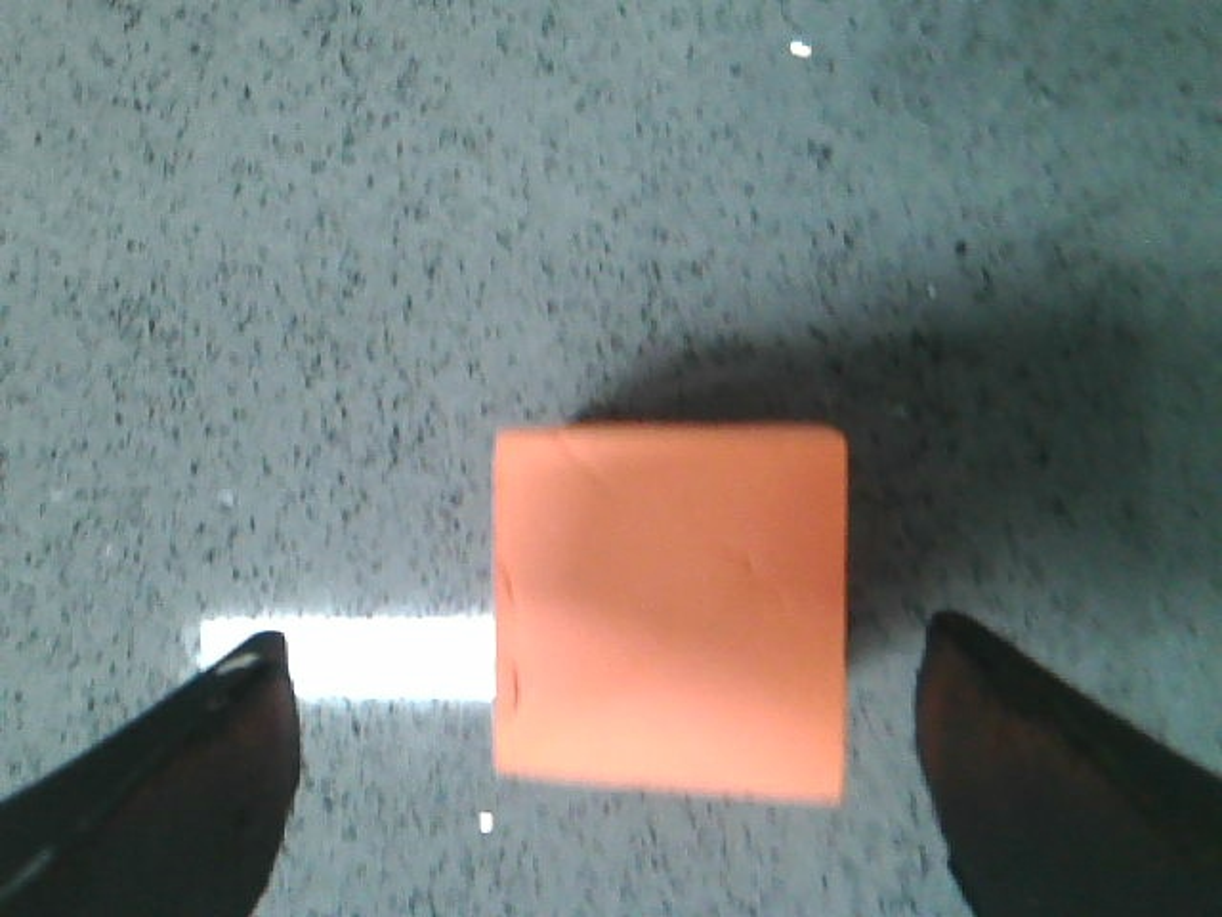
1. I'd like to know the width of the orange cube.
0.060 meters
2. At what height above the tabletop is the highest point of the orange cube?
0.060 meters
